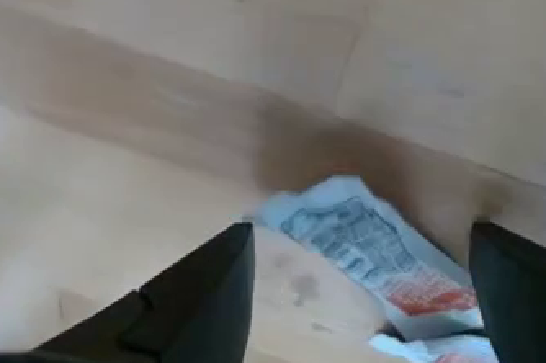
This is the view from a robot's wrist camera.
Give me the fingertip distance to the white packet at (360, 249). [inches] 0.3
